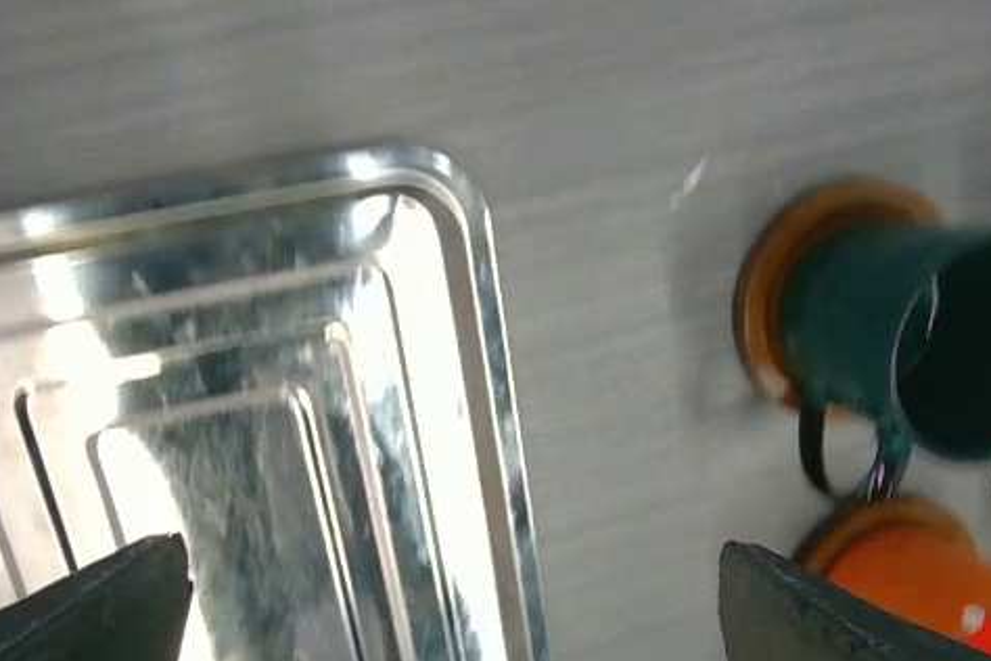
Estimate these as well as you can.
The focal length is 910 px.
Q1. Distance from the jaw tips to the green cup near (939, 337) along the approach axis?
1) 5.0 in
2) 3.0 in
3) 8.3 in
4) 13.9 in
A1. 3

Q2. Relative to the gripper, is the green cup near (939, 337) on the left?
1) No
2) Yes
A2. 1

